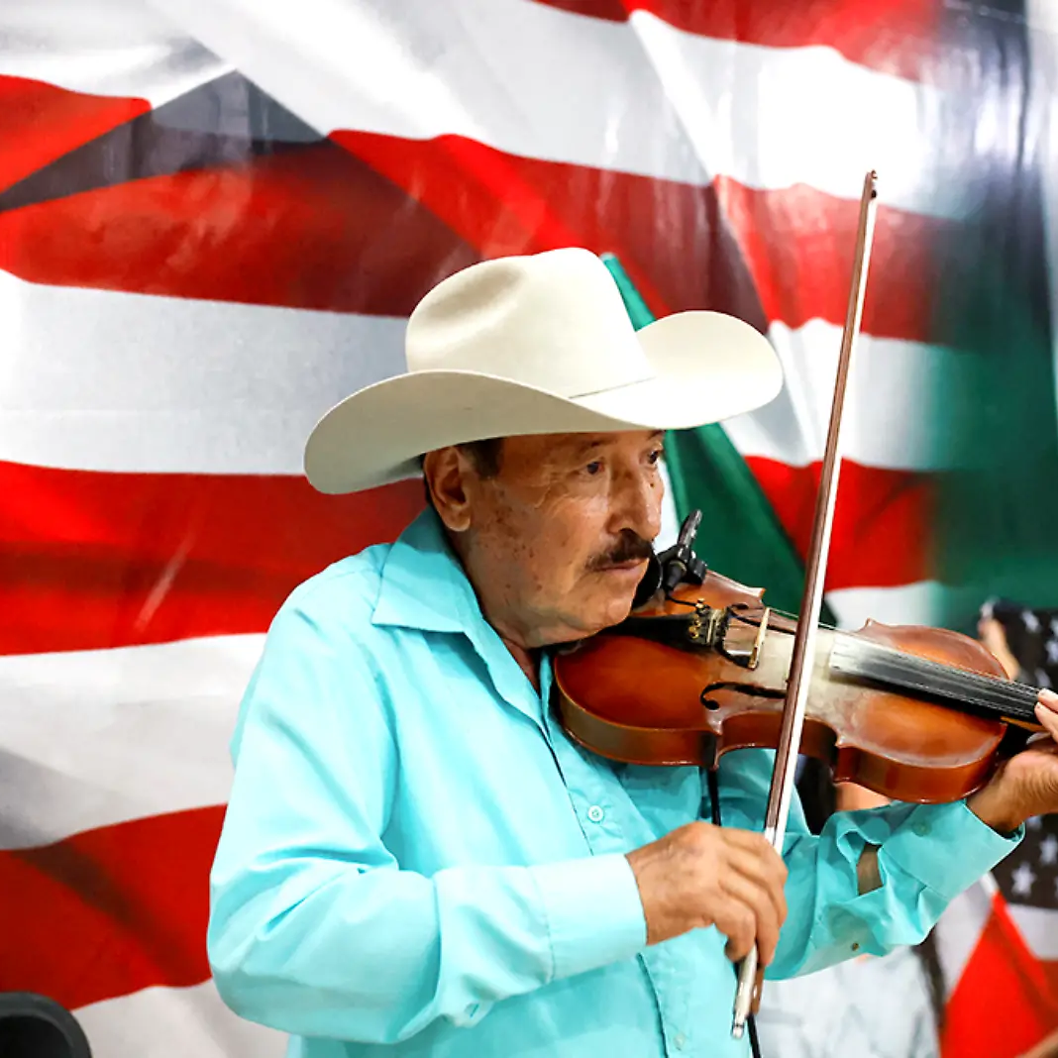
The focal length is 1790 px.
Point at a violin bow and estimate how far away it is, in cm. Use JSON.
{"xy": [815, 599], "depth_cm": 141.8}
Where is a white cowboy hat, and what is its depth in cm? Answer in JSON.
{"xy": [539, 370], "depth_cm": 147.4}
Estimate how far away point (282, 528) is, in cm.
197.9
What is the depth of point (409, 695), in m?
1.438
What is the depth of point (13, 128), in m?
1.802
